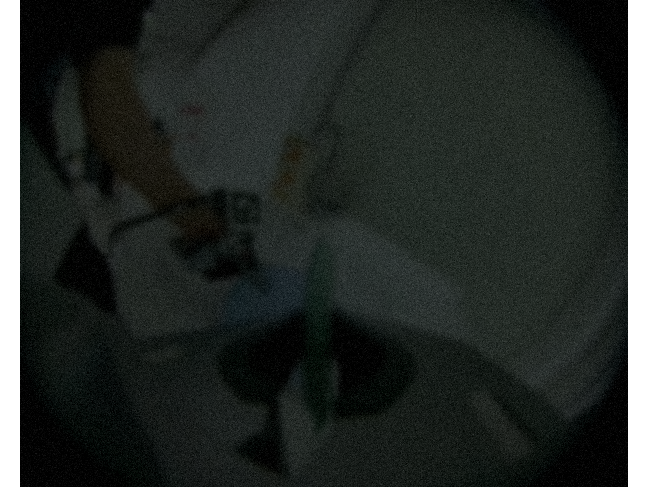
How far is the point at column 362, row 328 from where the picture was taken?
About 7.0 cm.
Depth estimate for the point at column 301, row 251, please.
About 40.6 cm.
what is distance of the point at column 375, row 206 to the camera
About 49.0 cm.
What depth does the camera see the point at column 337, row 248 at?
About 36.0 cm.
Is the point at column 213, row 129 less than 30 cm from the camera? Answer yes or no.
No.
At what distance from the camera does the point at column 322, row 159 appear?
About 46.0 cm.
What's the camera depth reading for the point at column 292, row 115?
About 43.0 cm.
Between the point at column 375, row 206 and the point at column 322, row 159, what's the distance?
About 25.1 cm.
